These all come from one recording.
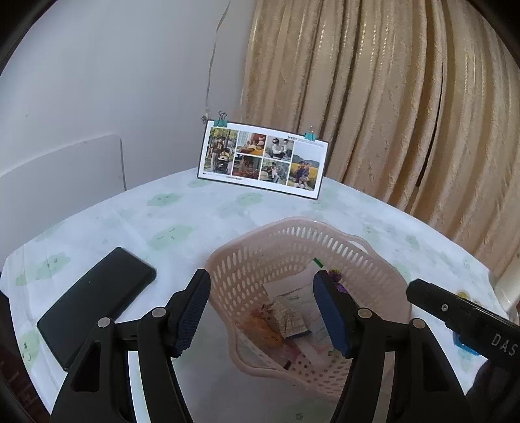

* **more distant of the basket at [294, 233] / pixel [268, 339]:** basket at [294, 233]
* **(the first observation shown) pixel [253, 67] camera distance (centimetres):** 89.4
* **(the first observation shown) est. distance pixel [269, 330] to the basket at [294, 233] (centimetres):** 10.9
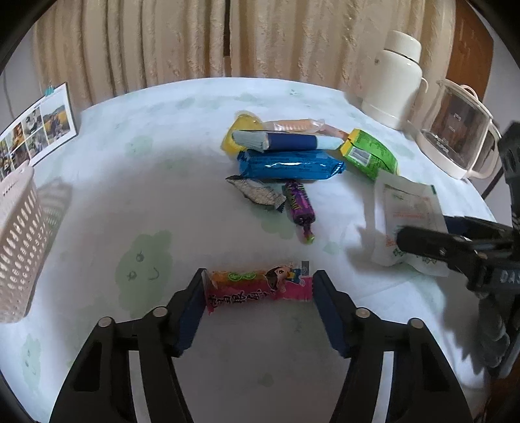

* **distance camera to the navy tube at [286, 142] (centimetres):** 16.3
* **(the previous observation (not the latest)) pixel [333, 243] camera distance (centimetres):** 21.8
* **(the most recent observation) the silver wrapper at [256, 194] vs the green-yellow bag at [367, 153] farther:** green-yellow bag
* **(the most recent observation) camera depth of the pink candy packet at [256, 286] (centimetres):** 11.5
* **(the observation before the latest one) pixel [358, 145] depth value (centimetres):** 77.1
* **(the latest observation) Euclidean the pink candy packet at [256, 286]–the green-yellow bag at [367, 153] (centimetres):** 19.7
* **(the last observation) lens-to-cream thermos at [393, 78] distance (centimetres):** 27.0
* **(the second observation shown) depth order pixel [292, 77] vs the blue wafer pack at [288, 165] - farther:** pixel [292, 77]
